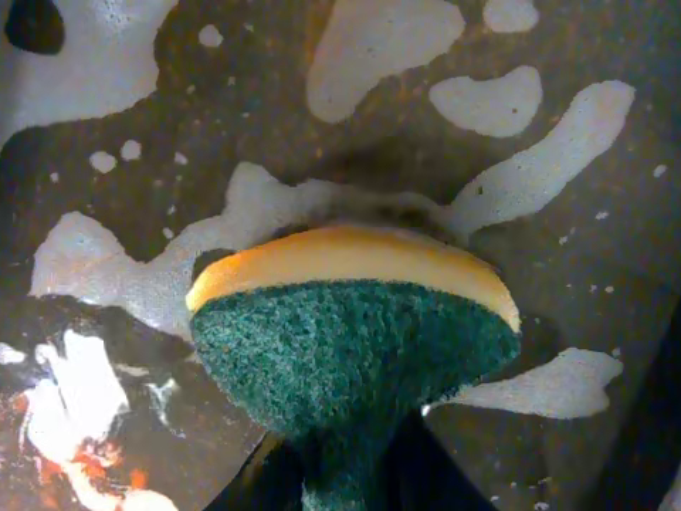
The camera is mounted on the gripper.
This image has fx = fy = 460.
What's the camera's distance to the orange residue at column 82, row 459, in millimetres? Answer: It's 110 mm away.
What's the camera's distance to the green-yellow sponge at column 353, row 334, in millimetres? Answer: It's 75 mm away.
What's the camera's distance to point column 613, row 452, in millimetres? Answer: It's 89 mm away.
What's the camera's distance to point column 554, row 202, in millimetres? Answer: It's 84 mm away.
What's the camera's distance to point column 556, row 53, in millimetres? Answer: It's 81 mm away.
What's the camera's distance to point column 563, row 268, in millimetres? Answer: It's 86 mm away.
